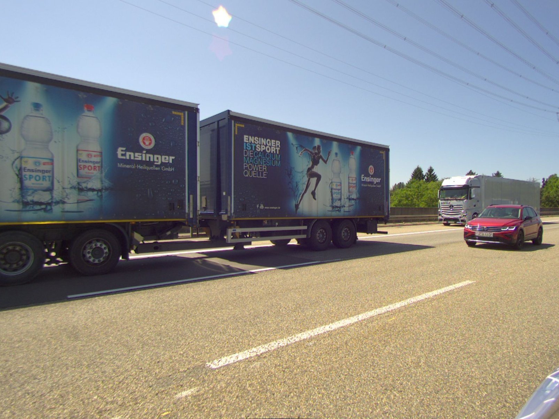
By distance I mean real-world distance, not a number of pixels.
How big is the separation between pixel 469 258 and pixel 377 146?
17.7 feet

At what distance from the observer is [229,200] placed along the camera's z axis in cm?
926

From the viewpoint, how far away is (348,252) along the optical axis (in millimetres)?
11108

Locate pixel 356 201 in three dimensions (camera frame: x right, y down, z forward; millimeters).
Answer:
(2825, -270, 12736)

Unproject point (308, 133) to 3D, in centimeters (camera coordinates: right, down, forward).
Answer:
(95, -236, 1119)

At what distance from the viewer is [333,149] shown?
11989mm

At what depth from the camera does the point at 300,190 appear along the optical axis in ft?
36.0

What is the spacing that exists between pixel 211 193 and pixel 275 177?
76.1 inches

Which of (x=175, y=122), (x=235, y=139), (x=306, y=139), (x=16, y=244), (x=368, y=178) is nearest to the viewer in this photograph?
(x=16, y=244)

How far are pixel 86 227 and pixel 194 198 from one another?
244cm

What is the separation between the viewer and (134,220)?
25.4ft

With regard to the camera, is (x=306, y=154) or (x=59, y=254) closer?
(x=59, y=254)

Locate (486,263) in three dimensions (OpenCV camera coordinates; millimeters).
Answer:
(5538, 1379, 9292)

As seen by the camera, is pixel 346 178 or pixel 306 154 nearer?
pixel 306 154

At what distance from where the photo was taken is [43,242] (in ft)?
23.8

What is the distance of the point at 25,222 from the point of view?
6.47 m

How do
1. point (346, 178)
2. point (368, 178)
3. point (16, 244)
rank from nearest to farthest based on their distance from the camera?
point (16, 244)
point (346, 178)
point (368, 178)

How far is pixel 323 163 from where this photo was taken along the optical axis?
1164cm

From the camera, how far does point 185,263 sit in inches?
352

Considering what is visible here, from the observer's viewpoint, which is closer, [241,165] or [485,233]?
[241,165]

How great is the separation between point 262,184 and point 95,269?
4.70 meters

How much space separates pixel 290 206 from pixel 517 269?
19.8ft

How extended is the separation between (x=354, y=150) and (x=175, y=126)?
686cm
